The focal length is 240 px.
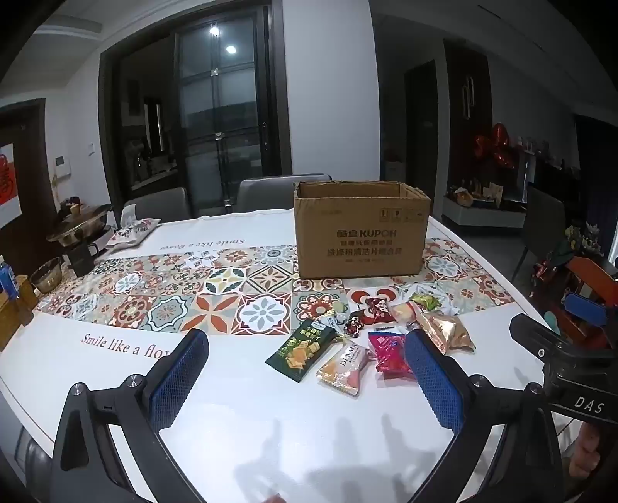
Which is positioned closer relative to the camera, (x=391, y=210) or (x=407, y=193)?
(x=391, y=210)

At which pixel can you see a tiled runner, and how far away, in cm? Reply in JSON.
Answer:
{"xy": [174, 286], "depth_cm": 43.8}

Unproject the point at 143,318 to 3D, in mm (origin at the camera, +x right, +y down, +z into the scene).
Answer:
(-298, 101, 352)

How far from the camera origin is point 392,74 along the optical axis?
261.0 centimetres

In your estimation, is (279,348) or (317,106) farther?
(317,106)

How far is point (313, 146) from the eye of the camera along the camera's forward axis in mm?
1406

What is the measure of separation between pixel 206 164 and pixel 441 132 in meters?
2.516

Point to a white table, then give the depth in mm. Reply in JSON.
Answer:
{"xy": [251, 406], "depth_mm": 228}

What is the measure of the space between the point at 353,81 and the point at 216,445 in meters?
1.725

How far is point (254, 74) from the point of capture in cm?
121.3

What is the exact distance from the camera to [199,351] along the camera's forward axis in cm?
9.3

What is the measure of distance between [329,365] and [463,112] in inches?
112.23

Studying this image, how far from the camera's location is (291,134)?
1.359 meters

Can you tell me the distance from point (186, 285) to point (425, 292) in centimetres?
46.2

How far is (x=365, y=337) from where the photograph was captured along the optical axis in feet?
1.016

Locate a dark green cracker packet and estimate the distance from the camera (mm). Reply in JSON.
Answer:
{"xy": [299, 350], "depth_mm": 280}

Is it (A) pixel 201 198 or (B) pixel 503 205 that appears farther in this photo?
(B) pixel 503 205

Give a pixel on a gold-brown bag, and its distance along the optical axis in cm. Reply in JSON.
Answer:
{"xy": [444, 331], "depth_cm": 25.7}

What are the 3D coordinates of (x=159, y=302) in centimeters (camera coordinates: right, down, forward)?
(-28.3, 7.6, 39.4)

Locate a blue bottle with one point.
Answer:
[8, 279]

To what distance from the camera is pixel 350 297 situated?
1.272 ft

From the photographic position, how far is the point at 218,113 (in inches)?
52.93

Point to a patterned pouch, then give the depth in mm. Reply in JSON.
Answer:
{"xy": [133, 230], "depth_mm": 638}
